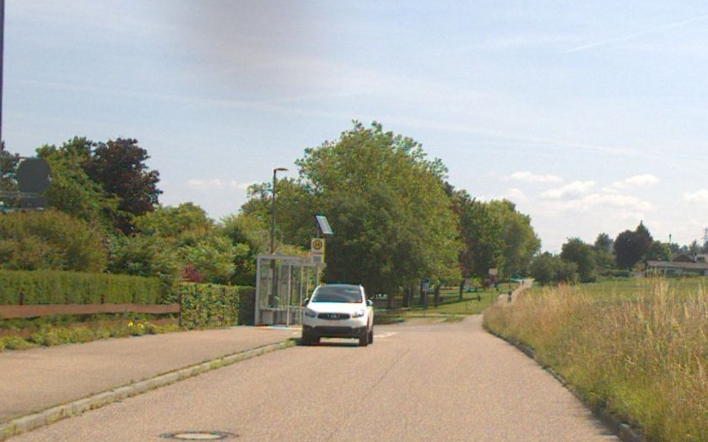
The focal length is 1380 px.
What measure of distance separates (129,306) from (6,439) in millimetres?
19710

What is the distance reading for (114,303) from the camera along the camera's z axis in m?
32.9

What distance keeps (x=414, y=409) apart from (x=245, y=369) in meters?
8.34

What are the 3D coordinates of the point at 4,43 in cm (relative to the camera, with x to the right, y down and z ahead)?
(-572, -278, 2357)

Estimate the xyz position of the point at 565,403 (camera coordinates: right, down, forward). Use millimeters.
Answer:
(2826, 2323, 18179)

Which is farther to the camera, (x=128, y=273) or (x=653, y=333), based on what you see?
(x=128, y=273)

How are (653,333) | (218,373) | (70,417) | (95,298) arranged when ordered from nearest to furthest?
1. (653,333)
2. (70,417)
3. (218,373)
4. (95,298)

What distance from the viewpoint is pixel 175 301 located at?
3985cm

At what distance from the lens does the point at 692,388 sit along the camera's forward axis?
1100cm

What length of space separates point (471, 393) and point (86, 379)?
543 centimetres

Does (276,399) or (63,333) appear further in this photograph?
(63,333)

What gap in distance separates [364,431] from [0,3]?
1208 centimetres

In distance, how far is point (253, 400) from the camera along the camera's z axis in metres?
18.4

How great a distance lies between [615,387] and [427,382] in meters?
7.14

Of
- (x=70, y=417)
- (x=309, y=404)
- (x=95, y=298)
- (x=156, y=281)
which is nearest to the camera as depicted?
(x=70, y=417)

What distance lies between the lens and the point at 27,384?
18357 mm

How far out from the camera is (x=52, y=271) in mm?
32474

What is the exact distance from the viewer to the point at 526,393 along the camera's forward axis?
789 inches

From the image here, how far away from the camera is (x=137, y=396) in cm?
1844

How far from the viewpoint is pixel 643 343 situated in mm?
15203

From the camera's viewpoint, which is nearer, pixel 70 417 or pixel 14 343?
pixel 70 417

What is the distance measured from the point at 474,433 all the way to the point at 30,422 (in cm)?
452

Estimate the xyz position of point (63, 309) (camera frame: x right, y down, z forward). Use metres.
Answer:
(-5.78, 1.70, 28.25)
